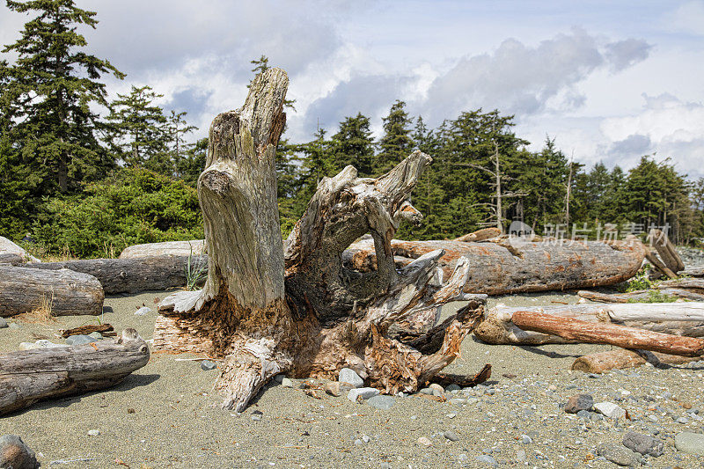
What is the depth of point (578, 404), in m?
3.45
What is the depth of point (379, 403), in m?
3.52
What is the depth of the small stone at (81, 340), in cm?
451.2
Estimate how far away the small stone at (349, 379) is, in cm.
384.6
